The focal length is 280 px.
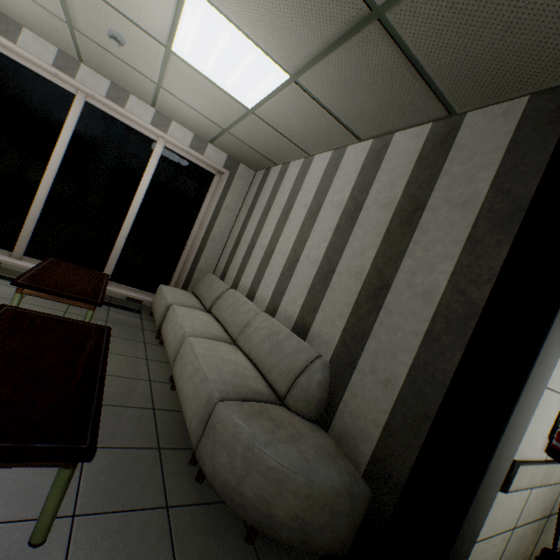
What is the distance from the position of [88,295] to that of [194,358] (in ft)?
5.22

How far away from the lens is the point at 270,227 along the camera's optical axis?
421 centimetres

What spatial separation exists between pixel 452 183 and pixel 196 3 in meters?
2.39

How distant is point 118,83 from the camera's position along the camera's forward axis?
13.8 ft

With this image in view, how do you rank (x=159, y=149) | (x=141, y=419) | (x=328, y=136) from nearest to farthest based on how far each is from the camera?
(x=141, y=419), (x=328, y=136), (x=159, y=149)

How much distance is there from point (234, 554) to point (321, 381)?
1186 millimetres

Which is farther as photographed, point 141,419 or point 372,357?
point 141,419

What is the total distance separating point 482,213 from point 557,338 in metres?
0.82

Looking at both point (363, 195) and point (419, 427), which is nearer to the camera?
point (419, 427)

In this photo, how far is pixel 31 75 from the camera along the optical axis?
3984 millimetres

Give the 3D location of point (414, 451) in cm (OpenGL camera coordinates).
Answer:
(79, -101, -166)

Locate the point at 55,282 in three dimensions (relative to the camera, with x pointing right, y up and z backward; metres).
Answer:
(-2.55, -0.02, -3.18)

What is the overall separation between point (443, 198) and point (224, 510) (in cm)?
268

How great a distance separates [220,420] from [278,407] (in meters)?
0.53

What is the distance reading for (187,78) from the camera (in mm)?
3264

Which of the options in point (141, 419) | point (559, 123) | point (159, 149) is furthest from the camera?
point (159, 149)

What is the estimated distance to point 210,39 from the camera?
2.49 metres

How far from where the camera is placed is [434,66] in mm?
1858

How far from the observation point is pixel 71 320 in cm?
244

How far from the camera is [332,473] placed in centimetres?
173

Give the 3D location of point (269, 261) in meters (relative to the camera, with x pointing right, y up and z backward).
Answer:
(-0.15, 0.26, -3.90)

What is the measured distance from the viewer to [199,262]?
18.0 ft

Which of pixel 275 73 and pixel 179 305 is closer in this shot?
pixel 275 73
